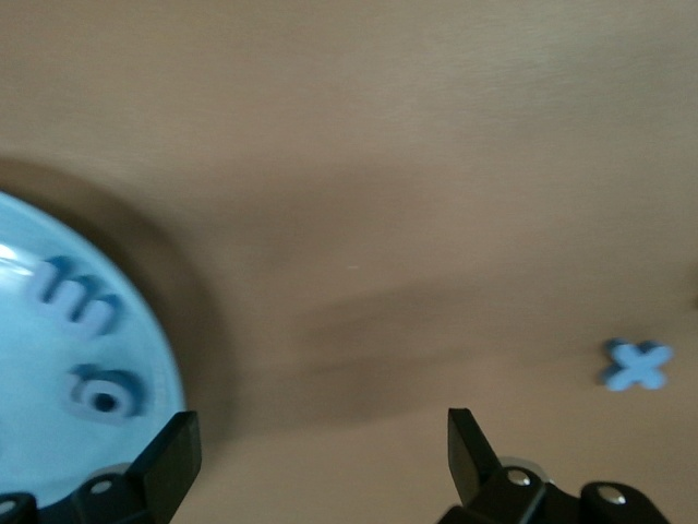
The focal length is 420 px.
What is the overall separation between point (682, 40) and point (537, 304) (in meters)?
0.118

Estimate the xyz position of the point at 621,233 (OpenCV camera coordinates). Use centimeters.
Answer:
(11.9, -1.4, 18.5)

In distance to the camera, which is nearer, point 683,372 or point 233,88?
point 233,88

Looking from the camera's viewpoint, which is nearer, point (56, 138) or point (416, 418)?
point (56, 138)

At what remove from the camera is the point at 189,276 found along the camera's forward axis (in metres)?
0.190

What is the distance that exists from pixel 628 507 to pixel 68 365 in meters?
0.220

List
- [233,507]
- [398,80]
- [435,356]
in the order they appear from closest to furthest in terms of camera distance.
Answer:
1. [398,80]
2. [435,356]
3. [233,507]

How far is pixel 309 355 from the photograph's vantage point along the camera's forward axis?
20.1cm

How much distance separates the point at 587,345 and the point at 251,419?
168 mm

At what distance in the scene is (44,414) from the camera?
20.3 centimetres

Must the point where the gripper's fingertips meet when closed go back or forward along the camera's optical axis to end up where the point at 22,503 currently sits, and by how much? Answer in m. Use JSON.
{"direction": "back", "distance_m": 0.067}

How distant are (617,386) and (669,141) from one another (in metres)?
0.113

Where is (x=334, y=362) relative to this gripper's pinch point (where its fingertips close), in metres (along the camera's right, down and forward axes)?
(0.003, -0.012, 0.038)

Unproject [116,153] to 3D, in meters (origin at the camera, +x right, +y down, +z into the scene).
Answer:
(-0.098, -0.046, 0.175)

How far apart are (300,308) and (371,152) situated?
76mm

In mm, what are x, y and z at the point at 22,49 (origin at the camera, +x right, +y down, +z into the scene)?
(-129, -84, 164)

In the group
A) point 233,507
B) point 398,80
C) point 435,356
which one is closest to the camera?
point 398,80

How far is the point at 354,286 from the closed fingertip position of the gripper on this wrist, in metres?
0.058

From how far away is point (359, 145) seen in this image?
17.4 cm

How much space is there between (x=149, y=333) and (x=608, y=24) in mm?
217

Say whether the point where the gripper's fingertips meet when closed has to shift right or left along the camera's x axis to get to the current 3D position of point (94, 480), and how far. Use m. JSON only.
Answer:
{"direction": "left", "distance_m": 0.053}

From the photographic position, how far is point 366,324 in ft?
0.644

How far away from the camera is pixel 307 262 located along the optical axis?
0.188 meters

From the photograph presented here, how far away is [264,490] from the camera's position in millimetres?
223

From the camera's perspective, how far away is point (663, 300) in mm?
194

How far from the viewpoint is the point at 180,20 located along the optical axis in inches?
6.35
